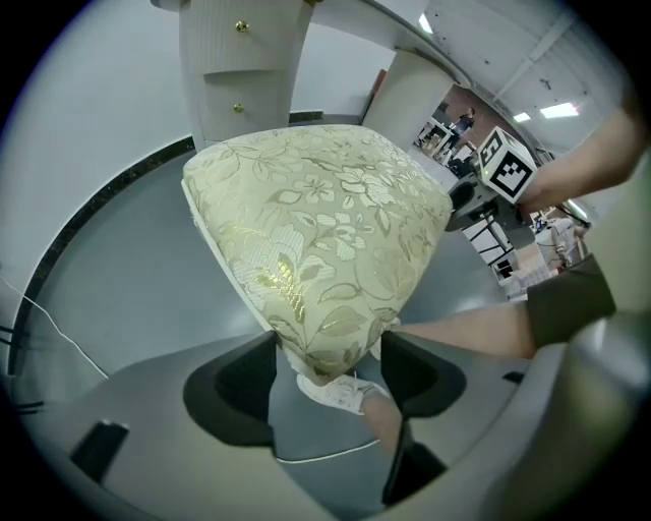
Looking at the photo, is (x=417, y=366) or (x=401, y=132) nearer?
(x=417, y=366)

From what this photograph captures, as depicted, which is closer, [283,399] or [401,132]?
[283,399]

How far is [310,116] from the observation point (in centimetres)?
106.0

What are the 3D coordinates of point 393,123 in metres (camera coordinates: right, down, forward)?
(0.301, -0.611, 0.524)

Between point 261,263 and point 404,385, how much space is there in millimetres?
100

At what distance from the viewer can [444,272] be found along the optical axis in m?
0.72

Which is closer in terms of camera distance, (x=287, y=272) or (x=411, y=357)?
(x=411, y=357)

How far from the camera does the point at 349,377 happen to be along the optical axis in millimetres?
363

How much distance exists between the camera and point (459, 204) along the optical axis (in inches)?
9.91

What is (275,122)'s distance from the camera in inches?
15.54

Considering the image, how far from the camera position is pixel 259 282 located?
84 mm

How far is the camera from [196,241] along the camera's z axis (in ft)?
1.51

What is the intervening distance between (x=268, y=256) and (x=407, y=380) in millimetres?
96

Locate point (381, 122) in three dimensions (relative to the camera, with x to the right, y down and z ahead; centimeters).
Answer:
(25.7, -63.2, 54.6)

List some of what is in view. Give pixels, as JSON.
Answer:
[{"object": "dark skirting band", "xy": [85, 212]}, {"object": "white sneaker", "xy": [341, 392]}, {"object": "white dressing table", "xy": [239, 62]}]

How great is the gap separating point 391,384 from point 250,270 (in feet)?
0.34

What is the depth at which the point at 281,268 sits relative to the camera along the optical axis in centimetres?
8.3
